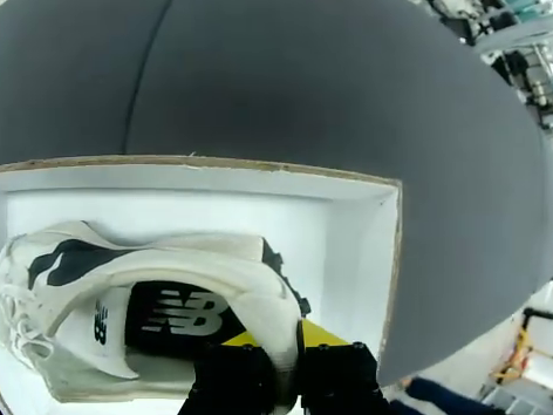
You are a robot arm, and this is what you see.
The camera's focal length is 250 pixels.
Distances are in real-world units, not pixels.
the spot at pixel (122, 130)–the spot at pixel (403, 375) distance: 20 in.
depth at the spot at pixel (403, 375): 11 in.
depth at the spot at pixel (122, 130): 8 in.
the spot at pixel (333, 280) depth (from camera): 8 in.
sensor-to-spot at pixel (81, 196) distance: 6 in.
